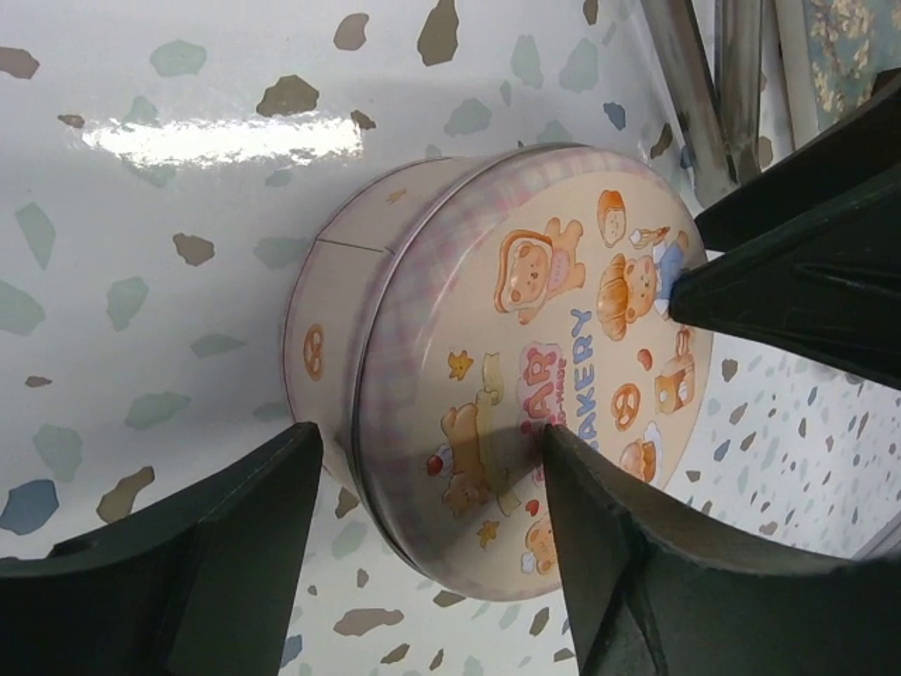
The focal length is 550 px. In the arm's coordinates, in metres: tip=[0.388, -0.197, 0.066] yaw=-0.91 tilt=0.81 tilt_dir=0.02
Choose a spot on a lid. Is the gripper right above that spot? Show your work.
Lid: pixel (563, 354)
Where the gripper would land: (429, 433)
Offset right in the picture ~ 0.031 m
Offset up in the picture ~ 0.022 m
Picture right, in the arm's axes = (cos(yaw), sin(yaw)) = (cos(-0.91), sin(-0.91)) = (0.614, -0.790)
Picture up, in the arm's axes = (-sin(yaw), cos(yaw)) = (0.790, 0.614)
Move = offset right * picture right + offset up * picture up = 0.031 * (0.614, -0.790) + 0.022 * (0.790, 0.614) = (0.036, -0.011) m
Target = tip + move = (0.388, -0.197) + (0.036, -0.011) = (0.424, -0.208) m
Distance to move = sqrt(0.036**2 + (-0.011)**2) = 0.038 m
Lined up (within 0.02 m)? 0.038 >= 0.02, so no
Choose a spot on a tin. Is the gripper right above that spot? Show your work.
Tin: pixel (328, 330)
Where the gripper would land: (429, 433)
Offset right in the picture ~ -0.022 m
Offset up in the picture ~ 0.029 m
Picture right, in the arm's axes = (cos(yaw), sin(yaw)) = (cos(-0.91), sin(-0.91)) = (0.614, -0.790)
Picture up, in the arm's axes = (-sin(yaw), cos(yaw)) = (0.790, 0.614)
Move = offset right * picture right + offset up * picture up = -0.022 * (0.614, -0.790) + 0.029 * (0.790, 0.614) = (0.009, 0.035) m
Target = tip + move = (0.388, -0.197) + (0.009, 0.035) = (0.397, -0.162) m
Distance to move = sqrt(0.009**2 + 0.035**2) = 0.036 m
Lined up (within 0.02 m)? 0.036 >= 0.02, so no
